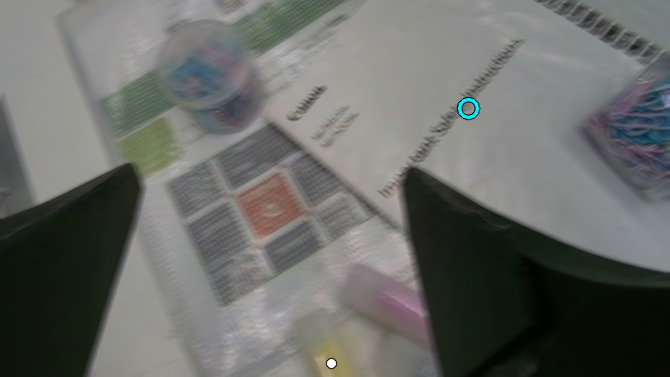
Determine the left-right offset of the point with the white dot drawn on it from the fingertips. 29 mm to the right
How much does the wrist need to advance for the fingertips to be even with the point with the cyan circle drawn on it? 109 mm
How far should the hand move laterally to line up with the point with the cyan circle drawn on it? 116 mm to the right
